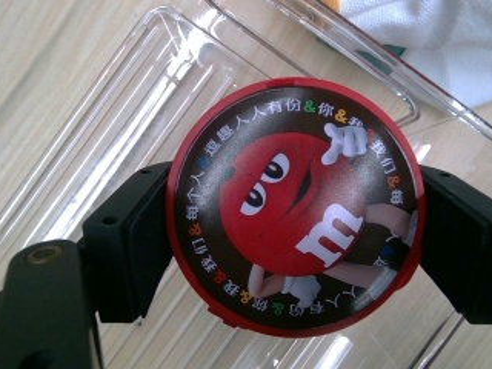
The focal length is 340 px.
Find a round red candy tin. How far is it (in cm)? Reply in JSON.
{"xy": [295, 191], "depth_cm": 7.5}
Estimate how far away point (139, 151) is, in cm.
16.2
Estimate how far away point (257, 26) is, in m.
0.16
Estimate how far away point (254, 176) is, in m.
0.08
